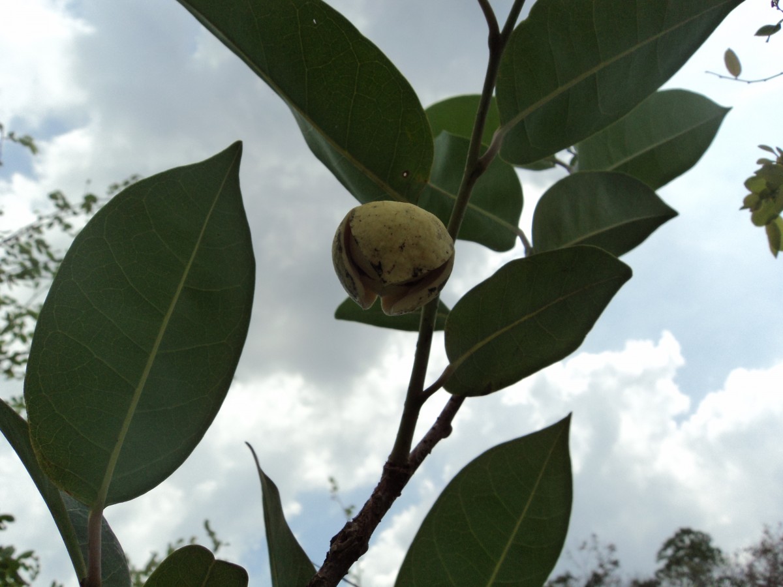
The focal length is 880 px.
To fit around the drooping leaf at pixel (143, 333), the fingers should spread 1.6 inches.
The actual length of the drooping leaf at pixel (143, 333) is close to 3.2 inches.
The real width of the cream-colored fruit at pixel (391, 255) is roughly 1.0 inches.
